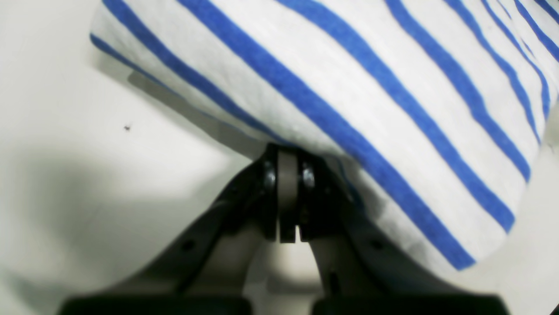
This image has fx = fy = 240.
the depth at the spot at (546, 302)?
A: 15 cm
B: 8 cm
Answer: A
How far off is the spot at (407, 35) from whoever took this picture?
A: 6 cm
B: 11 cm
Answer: B
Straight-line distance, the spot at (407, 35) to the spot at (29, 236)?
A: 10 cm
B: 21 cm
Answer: B
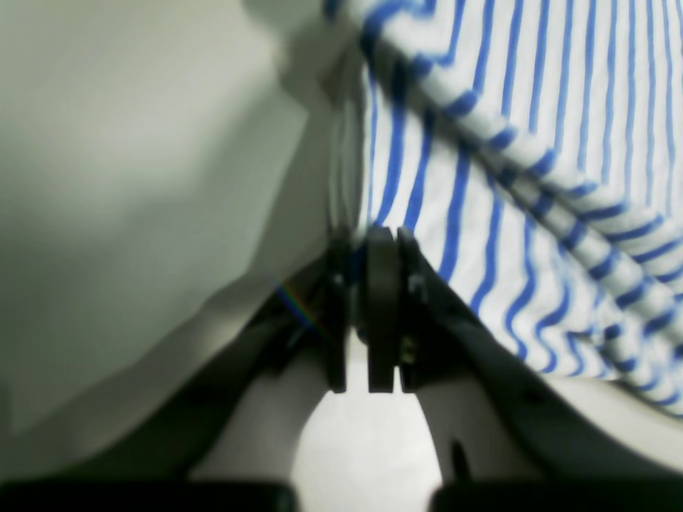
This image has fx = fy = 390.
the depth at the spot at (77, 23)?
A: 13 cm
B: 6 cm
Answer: A
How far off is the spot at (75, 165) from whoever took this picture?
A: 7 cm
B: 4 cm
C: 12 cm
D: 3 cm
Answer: C
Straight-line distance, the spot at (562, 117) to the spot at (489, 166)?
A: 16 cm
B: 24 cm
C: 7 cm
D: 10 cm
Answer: C
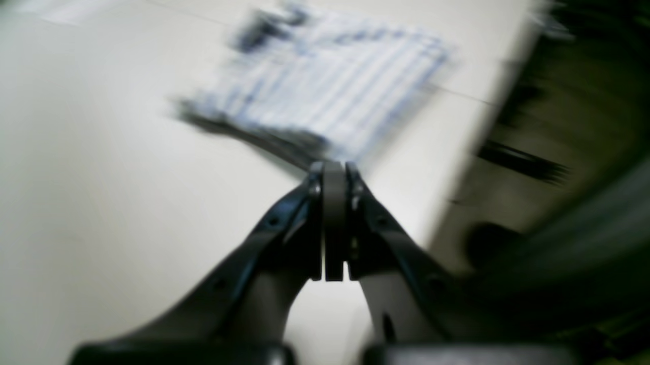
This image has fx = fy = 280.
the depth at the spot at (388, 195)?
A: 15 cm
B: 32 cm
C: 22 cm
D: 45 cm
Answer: C
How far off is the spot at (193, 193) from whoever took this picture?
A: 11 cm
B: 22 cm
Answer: B
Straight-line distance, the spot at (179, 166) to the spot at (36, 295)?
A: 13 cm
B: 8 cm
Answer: A
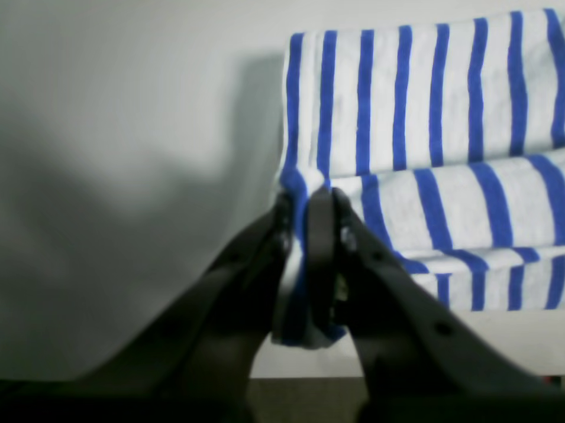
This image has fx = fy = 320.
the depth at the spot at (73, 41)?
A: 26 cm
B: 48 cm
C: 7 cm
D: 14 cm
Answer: A
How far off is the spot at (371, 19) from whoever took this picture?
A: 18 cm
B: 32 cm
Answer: A
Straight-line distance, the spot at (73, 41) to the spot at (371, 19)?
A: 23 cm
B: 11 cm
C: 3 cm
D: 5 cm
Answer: A
